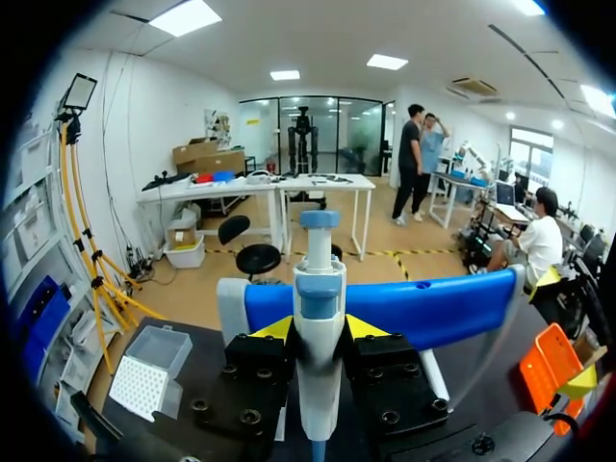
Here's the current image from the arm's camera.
Query: Find the distance between the point at (400, 110) and the camera.
Result: approx. 3.4 m
Query: Answer this for the image: the point at (443, 299) closer to the camera than the point at (225, 90)? (Y/N)
Result: Y
Query: Which is closer to the camera if you compare the point at (364, 266) and the point at (443, 115)?
Result: the point at (364, 266)
Query: Let me know the depth of the point at (425, 84).
Result: approx. 2.9 m
